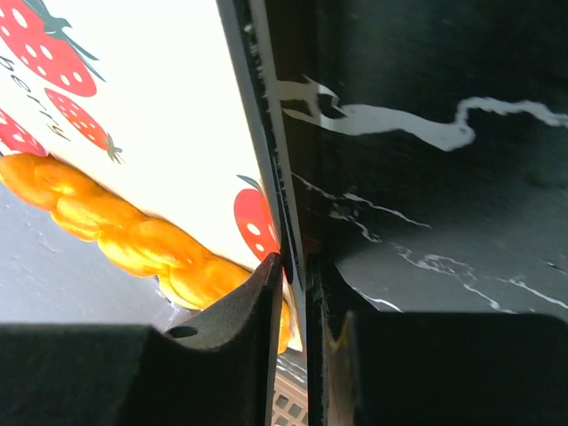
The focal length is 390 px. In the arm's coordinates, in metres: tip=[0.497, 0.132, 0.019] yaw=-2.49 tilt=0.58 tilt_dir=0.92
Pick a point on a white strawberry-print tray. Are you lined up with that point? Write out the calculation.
White strawberry-print tray: at (93, 82)
Where the gripper would land: (296, 261)
Error right in the picture ≈ -0.088 m
Error up in the picture ≈ 0.043 m
Picture right, in the arm's axes = (cos(yaw), sin(yaw)) = (cos(-2.49), sin(-2.49)) = (-0.795, -0.606)
Picture up, in the arm's axes = (-sin(yaw), cos(yaw)) = (0.606, -0.795)
Move = error right × picture right + error up × picture up = -0.088 × (-0.795, -0.606) + 0.043 × (0.606, -0.795) = (0.096, 0.019) m
Target = tip + move = (0.497, 0.132) + (0.096, 0.019) = (0.593, 0.151) m
Length of the move = √(0.096² + 0.019²) = 0.098 m
Lined up (within 0.02 m)? 0.098 ≥ 0.02, so no
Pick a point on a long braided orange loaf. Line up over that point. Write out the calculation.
Long braided orange loaf: at (145, 244)
Where the gripper would land: (296, 261)
Error right in the picture ≈ -0.089 m
Error up in the picture ≈ -0.053 m (measured parallel to the ground, though from here the point appears above the landing spot)
Picture right, in the arm's axes = (cos(yaw), sin(yaw)) = (cos(-2.49), sin(-2.49)) = (-0.795, -0.606)
Picture up, in the arm's axes = (-sin(yaw), cos(yaw)) = (0.606, -0.795)
Move = error right × picture right + error up × picture up = -0.089 × (-0.795, -0.606) + (-0.053) × (0.606, -0.795) = (0.039, 0.096) m
Target = tip + move = (0.497, 0.132) + (0.039, 0.096) = (0.536, 0.228) m
Length of the move = √(0.039² + 0.096²) = 0.104 m
Lined up before the move (within 0.02 m)? 0.104 ≥ 0.02, so no
